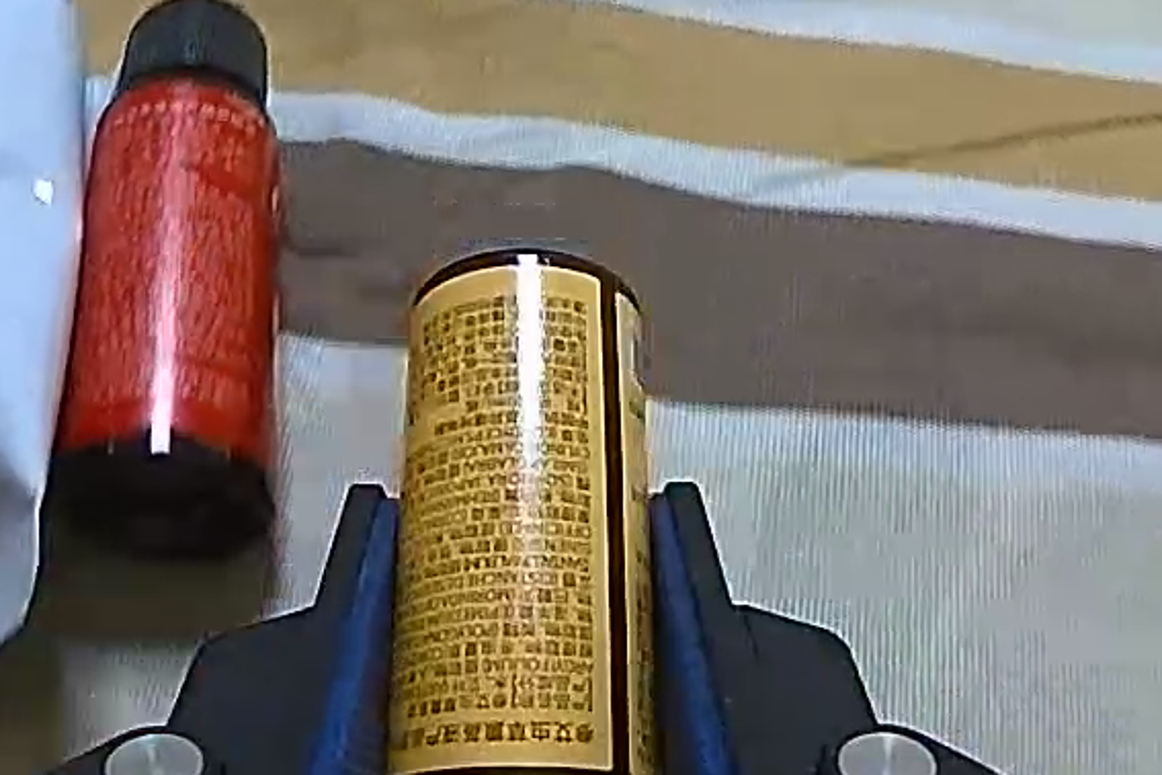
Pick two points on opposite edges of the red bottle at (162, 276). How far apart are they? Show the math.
True size ≈ 2.2 cm
Endpoints: (79, 275), (277, 279)
Size in the image = √((277 - 79)² + (279 - 275)²) = 198 px
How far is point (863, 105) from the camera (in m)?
0.169
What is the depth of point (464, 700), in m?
0.095
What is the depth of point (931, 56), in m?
0.175
